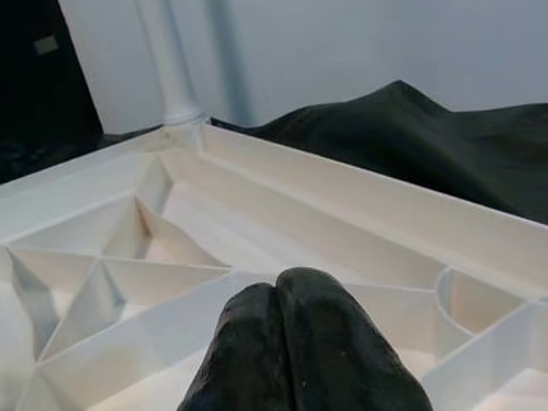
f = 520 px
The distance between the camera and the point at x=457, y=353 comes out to 152 mm.
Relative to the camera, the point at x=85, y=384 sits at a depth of 188 mm.
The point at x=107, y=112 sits 876 mm from the camera.
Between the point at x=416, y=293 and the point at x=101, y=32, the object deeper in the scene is the point at x=101, y=32.
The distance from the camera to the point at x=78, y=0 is 841 mm.
